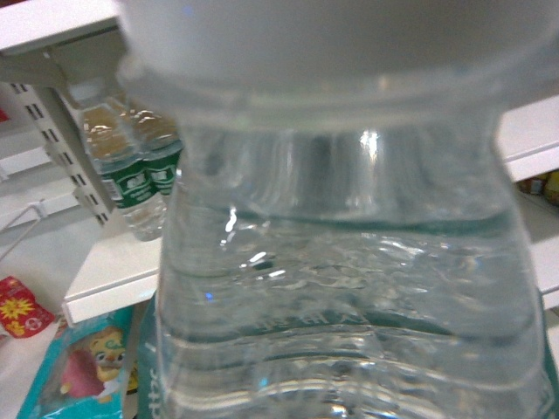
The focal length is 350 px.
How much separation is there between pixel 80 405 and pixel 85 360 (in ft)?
0.289

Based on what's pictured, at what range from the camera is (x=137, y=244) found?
0.518 m

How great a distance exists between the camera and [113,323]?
68.7cm

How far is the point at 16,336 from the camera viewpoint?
792 mm

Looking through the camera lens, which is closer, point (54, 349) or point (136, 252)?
point (136, 252)

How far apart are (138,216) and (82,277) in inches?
4.46

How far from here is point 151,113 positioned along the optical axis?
42.7 cm

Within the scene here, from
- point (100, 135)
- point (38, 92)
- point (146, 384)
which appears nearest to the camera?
point (146, 384)

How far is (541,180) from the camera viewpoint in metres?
0.805

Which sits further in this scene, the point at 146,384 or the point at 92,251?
the point at 92,251

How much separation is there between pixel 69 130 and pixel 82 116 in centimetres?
31.8

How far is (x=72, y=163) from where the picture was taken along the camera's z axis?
2.302 feet

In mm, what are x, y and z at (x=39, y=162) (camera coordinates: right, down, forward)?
(-469, -103, 656)

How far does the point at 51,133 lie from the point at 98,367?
448 millimetres

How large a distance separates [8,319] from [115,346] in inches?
12.88

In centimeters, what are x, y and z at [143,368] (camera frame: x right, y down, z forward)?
(-3.8, 4.1, 9.3)

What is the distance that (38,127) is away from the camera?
2.153 feet

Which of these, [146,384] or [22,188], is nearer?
[146,384]

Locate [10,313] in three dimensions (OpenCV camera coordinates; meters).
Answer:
(-0.612, 0.215, 0.765)

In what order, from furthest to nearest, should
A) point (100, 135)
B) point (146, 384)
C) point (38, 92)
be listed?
1. point (38, 92)
2. point (100, 135)
3. point (146, 384)

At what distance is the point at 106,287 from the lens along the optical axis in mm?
449

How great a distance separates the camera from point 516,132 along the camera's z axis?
1.672 feet

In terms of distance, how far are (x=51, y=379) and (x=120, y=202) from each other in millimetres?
399
